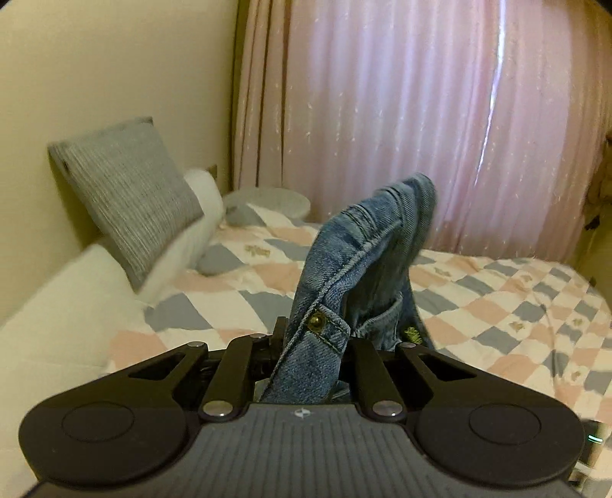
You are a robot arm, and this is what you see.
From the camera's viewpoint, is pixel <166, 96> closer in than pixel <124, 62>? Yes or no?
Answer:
No
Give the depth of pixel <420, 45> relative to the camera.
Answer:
112 cm
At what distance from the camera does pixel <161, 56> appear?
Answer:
73 cm
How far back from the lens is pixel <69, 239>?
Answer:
54 cm
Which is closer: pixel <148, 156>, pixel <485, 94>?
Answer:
Pixel <148, 156>
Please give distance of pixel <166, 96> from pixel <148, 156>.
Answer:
38 cm
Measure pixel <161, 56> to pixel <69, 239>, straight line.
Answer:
71 cm
